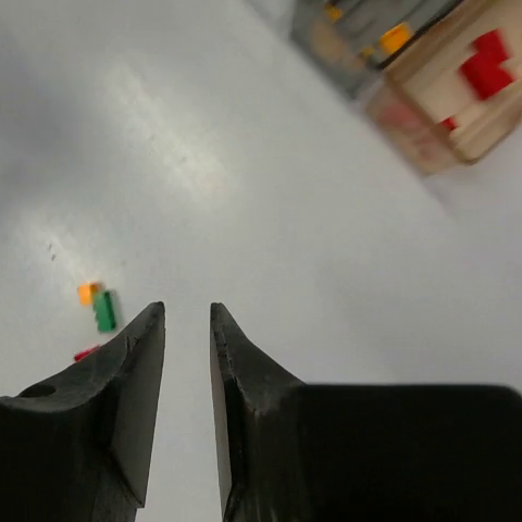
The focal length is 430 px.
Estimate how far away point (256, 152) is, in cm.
33.7
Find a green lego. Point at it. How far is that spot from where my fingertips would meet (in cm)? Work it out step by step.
Where the fingertips would meet: pixel (185, 311), depth ≈ 14.9 cm
Green lego: pixel (103, 310), depth ≈ 33.9 cm
Forward = object depth − fingertip depth = 33.9 − 14.9 = 19.0 cm
Right of the fingertips ≈ -7.2 cm
Down from the fingertips ≈ 2.3 cm
Straight-line distance = √(forward² + right² + down²) = √(19.0² + (-7.2)² + 2.3²) = 20.4 cm
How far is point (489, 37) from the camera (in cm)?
30.8
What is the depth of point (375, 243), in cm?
32.7
